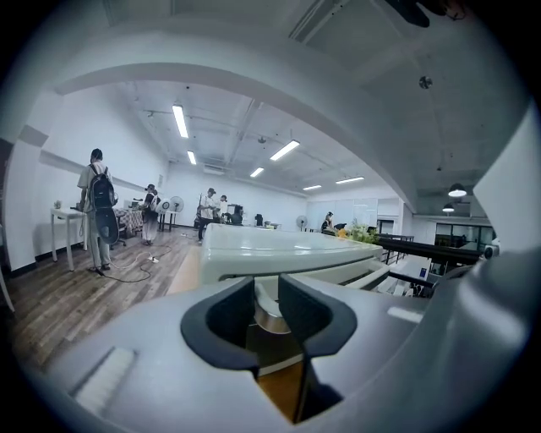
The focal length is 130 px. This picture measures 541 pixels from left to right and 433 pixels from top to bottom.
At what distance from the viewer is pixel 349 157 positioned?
3.563 m

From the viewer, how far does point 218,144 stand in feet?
12.890

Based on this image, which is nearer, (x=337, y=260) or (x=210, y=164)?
(x=337, y=260)

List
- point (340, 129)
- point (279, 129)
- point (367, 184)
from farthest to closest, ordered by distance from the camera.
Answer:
point (367, 184) > point (279, 129) > point (340, 129)

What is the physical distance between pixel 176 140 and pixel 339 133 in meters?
4.685

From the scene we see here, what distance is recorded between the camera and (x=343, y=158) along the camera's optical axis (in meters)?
3.711

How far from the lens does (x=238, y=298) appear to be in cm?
7.8

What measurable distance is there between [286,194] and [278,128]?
2999 millimetres

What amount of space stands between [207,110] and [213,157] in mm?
2704

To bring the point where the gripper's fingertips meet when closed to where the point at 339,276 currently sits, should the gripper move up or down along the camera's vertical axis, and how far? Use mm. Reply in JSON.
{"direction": "down", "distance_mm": 39}

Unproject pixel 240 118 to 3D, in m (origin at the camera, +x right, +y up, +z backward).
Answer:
(-0.702, 2.419, -2.711)

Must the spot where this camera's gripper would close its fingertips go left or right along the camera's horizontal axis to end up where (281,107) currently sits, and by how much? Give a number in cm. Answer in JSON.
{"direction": "right", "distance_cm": 11.8}

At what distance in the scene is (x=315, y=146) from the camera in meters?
3.506

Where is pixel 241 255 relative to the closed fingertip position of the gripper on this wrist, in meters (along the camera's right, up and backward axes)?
(-0.034, 0.015, -0.007)

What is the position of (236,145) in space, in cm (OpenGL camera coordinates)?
(-111.7, 240.3, -402.6)

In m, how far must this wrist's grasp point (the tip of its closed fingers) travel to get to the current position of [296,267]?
0.043

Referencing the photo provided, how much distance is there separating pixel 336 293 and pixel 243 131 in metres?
4.063

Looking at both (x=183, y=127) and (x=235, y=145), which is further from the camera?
(x=235, y=145)

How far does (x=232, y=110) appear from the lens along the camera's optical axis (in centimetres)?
241.3

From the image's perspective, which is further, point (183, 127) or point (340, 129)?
point (183, 127)

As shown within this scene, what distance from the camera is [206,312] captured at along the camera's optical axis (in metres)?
0.051

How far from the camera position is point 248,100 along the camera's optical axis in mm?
2127

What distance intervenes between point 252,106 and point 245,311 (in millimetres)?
3373

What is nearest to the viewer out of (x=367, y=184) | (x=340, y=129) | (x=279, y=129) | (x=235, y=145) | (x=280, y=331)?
(x=280, y=331)

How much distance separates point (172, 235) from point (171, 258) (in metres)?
2.031

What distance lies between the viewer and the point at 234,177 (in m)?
5.419

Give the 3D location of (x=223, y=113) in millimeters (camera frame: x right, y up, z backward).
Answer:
(-1083, 2450, -2501)
